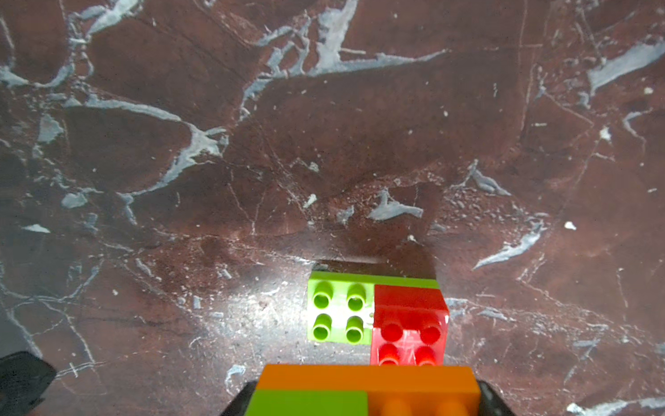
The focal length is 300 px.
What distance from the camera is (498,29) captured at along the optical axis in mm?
122

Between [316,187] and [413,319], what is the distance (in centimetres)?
7.1

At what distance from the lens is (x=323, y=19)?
0.13 metres

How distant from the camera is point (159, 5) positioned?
0.460 ft

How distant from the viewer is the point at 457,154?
134 mm

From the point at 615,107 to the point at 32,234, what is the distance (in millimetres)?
286

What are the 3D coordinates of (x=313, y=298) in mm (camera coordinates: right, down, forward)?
(-9, 40, 143)

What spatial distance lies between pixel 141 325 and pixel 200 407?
0.06m

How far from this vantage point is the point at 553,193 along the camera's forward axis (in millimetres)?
131

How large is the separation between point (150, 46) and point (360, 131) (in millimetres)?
97

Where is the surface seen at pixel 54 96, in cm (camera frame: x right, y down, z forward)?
(-12.6, -4.7, 15.5)

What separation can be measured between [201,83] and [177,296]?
102 millimetres

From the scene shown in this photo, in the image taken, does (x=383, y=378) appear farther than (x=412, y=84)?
No

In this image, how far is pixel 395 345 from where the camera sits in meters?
0.13

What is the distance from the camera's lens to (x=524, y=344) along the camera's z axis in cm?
14.8

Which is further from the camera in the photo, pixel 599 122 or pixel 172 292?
pixel 172 292

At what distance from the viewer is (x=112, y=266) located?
0.560ft

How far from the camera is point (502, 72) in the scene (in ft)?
0.41

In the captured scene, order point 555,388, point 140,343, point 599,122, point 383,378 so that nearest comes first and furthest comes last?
point 383,378 < point 599,122 < point 555,388 < point 140,343

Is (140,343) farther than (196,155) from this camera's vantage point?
Yes

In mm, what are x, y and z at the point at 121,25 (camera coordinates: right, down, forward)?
(-90, -73, 144)

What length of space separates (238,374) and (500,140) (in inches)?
7.07

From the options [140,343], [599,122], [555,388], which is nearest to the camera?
[599,122]
